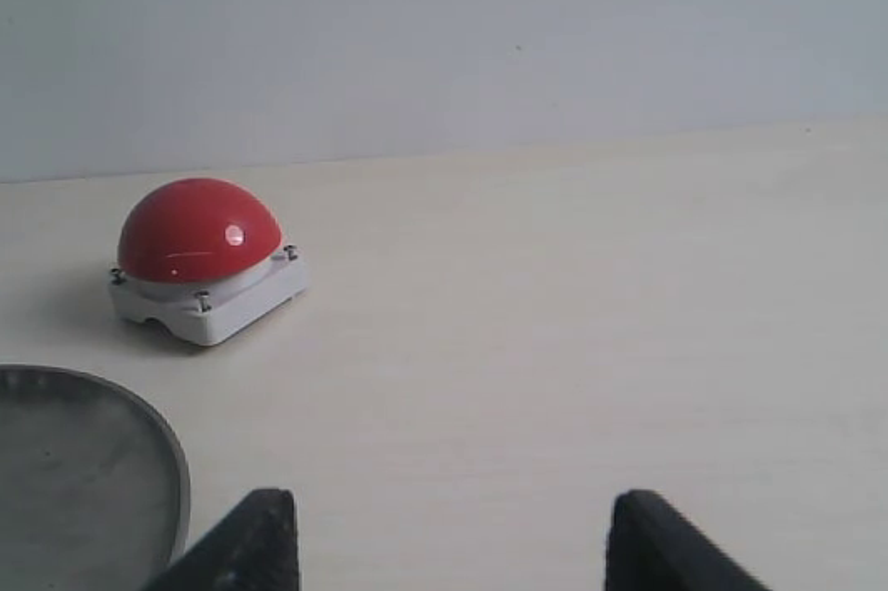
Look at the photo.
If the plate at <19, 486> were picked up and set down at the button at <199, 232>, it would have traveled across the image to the right.
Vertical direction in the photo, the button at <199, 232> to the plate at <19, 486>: down.
